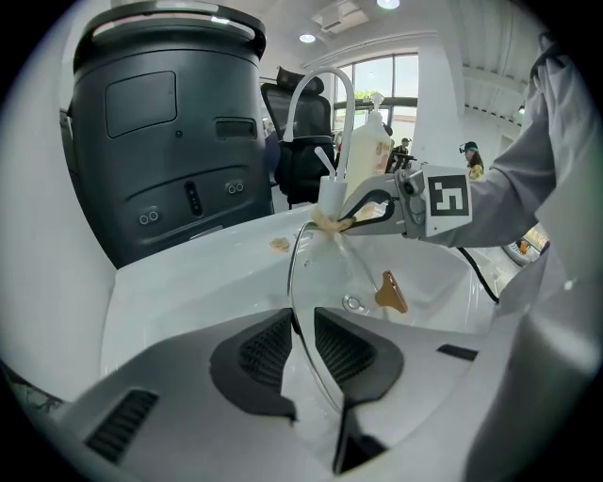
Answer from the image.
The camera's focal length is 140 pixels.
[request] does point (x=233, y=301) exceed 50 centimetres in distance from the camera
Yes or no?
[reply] no
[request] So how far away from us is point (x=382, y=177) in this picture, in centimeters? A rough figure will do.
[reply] 19
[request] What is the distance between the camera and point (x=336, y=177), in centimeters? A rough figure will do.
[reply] 26
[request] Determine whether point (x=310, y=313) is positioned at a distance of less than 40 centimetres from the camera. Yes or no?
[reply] yes
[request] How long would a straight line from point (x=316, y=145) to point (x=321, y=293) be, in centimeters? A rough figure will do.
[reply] 48
